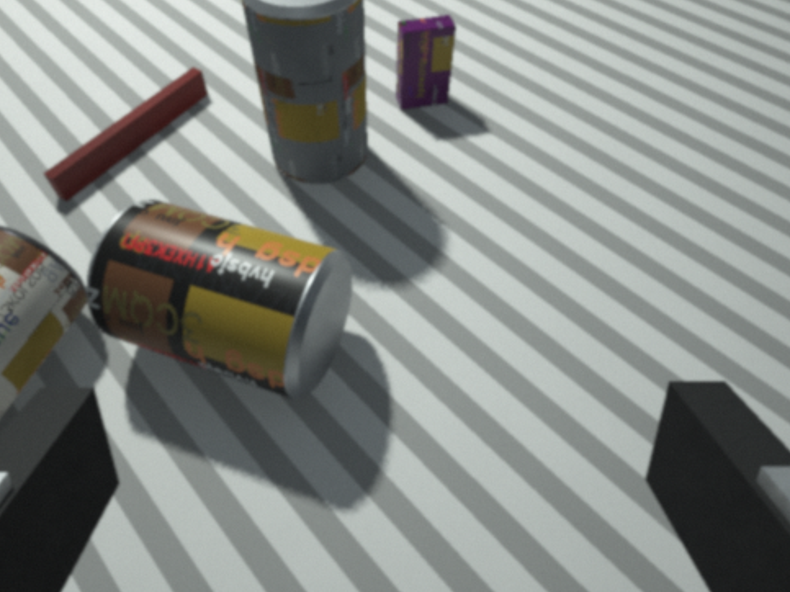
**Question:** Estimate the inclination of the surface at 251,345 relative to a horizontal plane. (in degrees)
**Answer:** 57

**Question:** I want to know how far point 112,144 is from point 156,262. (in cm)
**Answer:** 17.7

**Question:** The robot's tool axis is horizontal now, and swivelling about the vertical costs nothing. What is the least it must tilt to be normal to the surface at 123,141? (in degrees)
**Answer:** 1

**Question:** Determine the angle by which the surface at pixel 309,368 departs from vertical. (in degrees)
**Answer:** 0

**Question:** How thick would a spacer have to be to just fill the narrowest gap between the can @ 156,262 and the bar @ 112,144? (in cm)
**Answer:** 10.4

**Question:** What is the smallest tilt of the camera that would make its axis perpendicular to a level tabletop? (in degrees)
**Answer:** 35

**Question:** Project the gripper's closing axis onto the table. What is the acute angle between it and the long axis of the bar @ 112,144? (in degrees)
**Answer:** 56

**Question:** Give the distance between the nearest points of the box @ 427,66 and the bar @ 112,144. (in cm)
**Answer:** 14.5

